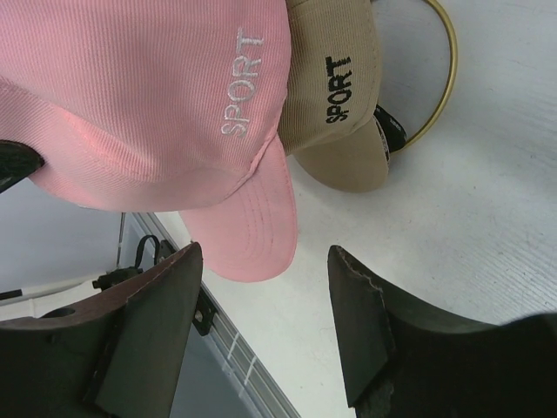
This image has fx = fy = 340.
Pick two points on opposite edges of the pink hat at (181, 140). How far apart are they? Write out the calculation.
Physical size ≈ 12.4 cm
Edges: (12, 140), (278, 140)
Size in the image = 278 − 12 = 266 px
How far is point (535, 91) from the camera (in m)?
0.223
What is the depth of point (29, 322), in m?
0.066
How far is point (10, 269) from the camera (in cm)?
73.8
